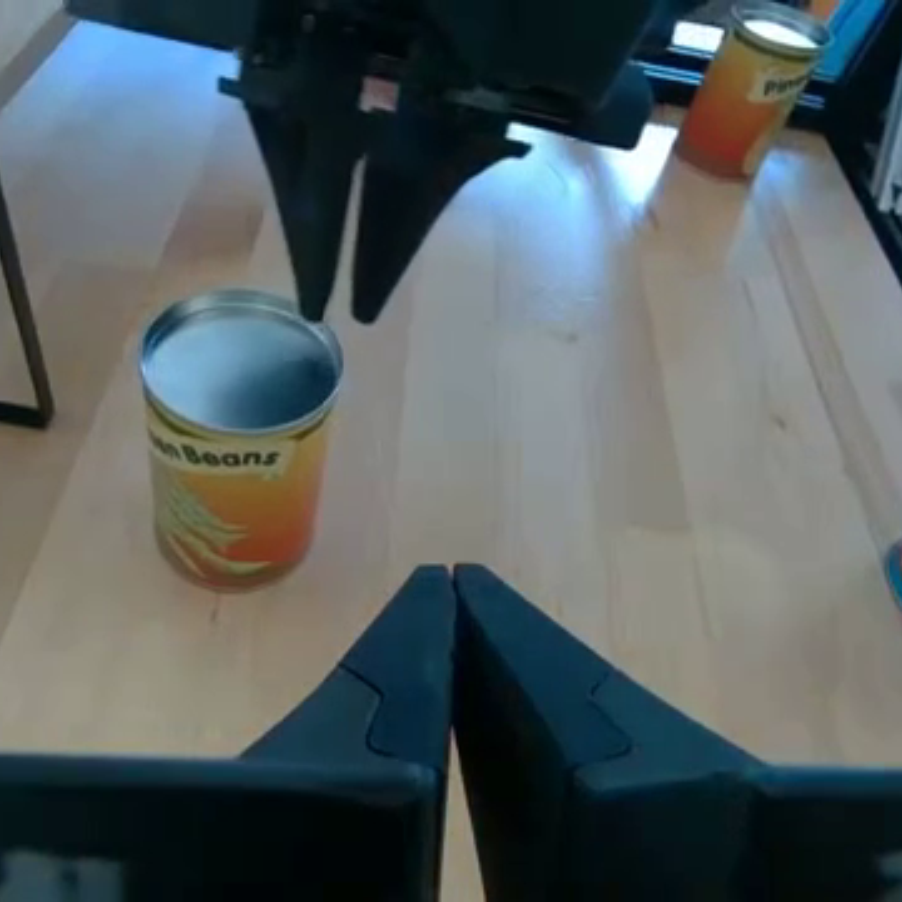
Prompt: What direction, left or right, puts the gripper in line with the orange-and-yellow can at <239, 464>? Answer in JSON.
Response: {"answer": "left"}

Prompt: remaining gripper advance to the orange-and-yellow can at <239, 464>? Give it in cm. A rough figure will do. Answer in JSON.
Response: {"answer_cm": 15}

